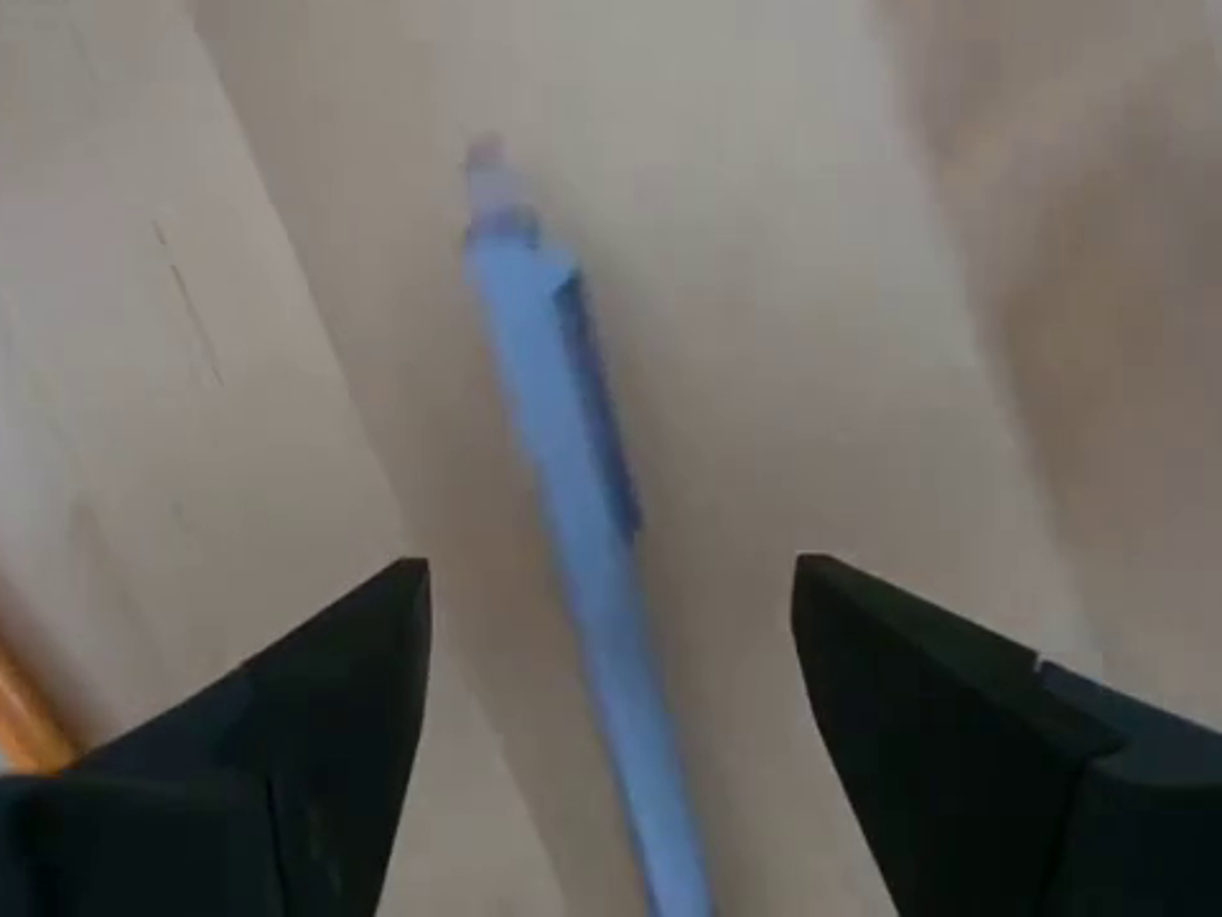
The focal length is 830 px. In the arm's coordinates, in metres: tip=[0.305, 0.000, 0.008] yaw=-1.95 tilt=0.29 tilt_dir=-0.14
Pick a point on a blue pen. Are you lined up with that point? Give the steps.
Blue pen: pixel (591, 533)
Going straight down, the gripper lands at: (632, 579)
Gap right in the image ≈ -0.006 m
Gap up in the image ≈ 0.007 m
Image right, in the arm's axes = (cos(yaw), sin(yaw)) = (cos(-1.95), sin(-1.95)) = (-0.370, -0.929)
Image up, in the arm's axes = (-sin(yaw), cos(yaw)) = (0.929, -0.370)
Move = gap right × image right + gap up × image up = -0.006 × (-0.370, -0.929) + 0.007 × (0.929, -0.370) = (0.009, 0.003) m
New position = tip + move = (0.305, 0.000) + (0.009, 0.003) = (0.314, 0.003) m
Distance to move = √(0.009² + 0.003²) = 0.009 m
Lined up (within 0.02 m)? 0.009 < 0.02, so yes
